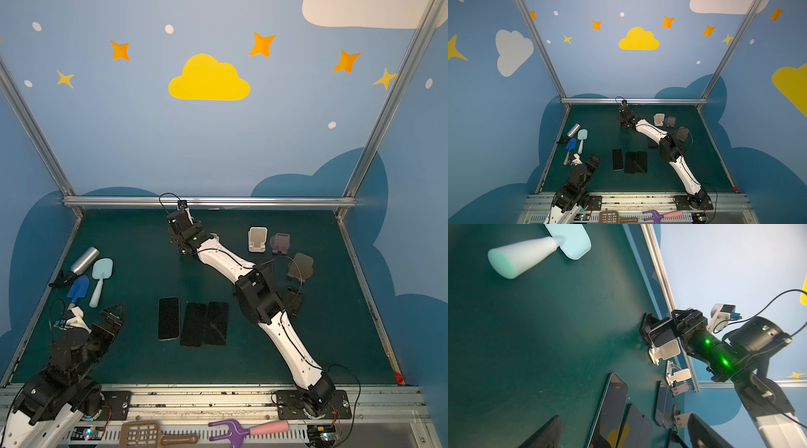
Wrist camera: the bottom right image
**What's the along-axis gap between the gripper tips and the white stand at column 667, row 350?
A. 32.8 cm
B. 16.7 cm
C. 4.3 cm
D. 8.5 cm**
A.

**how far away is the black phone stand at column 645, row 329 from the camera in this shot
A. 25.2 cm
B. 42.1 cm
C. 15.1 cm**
B.

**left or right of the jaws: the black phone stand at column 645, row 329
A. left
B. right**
B.

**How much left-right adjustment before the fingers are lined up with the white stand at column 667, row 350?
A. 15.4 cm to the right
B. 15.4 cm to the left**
A.

